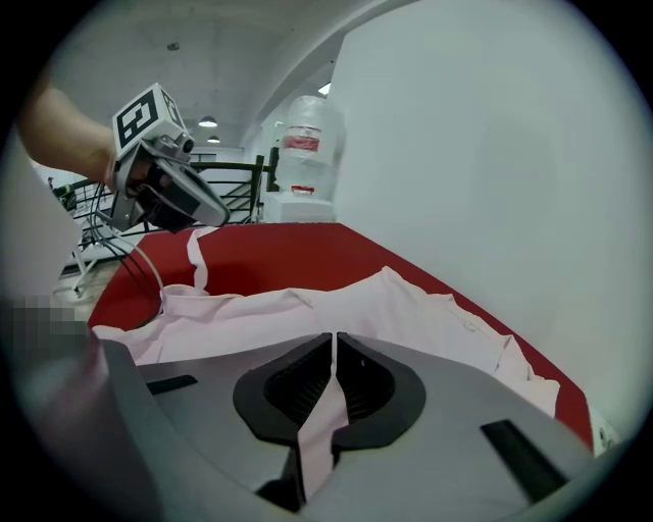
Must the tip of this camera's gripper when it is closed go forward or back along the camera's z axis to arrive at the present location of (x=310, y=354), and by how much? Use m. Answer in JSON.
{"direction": "back", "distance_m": 0.028}

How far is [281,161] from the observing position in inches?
23.54

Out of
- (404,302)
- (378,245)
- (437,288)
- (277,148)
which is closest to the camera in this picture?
(404,302)

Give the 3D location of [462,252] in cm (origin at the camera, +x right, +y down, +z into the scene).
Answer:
(36.3, -1.7, 36.0)

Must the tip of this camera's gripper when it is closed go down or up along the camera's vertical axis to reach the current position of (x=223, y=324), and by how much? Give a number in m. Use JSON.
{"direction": "down", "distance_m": 0.026}

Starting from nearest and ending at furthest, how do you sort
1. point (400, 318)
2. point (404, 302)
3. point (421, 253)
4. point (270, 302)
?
point (270, 302) → point (400, 318) → point (404, 302) → point (421, 253)

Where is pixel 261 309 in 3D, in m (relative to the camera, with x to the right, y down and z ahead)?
(-0.096, 0.068, 0.188)

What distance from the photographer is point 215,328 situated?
14.5 centimetres

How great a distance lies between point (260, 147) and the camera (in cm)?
295.1

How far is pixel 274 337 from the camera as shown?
16.7 cm

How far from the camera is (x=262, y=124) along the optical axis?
8.769 ft

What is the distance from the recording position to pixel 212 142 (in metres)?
3.381

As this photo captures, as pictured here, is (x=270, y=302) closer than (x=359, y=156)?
Yes

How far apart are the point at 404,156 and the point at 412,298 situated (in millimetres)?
468

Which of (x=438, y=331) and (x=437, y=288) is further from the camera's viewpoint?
(x=437, y=288)

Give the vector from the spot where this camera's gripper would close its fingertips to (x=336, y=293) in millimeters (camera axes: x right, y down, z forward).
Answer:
(11, 6, 151)

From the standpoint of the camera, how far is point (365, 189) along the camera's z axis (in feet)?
1.968

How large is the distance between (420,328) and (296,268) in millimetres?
265

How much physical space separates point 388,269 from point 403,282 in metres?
0.048

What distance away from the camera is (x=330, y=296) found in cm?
24.7

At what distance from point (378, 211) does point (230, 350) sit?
23.31 inches

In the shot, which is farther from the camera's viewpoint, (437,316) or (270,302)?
(437,316)

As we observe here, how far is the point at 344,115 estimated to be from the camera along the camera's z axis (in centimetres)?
60.9

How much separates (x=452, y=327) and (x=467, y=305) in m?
0.152

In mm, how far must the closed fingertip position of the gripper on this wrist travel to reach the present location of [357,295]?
165

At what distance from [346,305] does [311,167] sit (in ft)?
1.953

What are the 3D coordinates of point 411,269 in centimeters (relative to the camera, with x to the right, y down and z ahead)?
(23.9, 3.4, 44.4)
